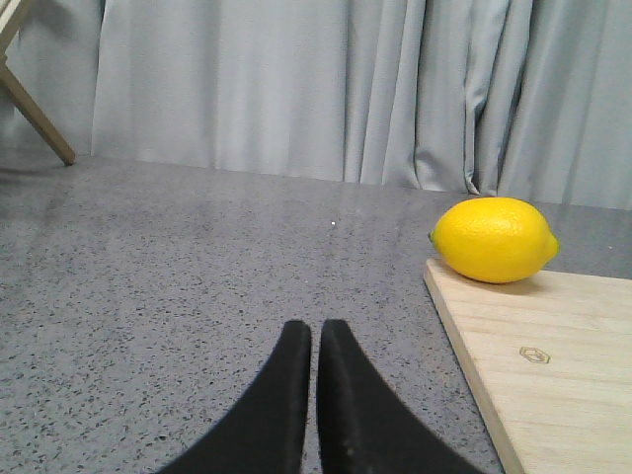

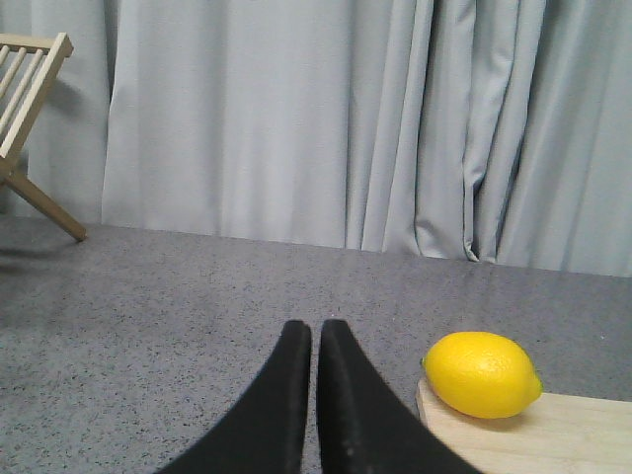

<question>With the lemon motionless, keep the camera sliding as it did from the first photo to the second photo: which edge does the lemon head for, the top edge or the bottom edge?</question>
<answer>The bottom edge</answer>
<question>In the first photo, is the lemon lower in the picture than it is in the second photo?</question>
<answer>No</answer>
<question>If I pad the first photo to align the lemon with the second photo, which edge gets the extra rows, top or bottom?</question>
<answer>Top</answer>
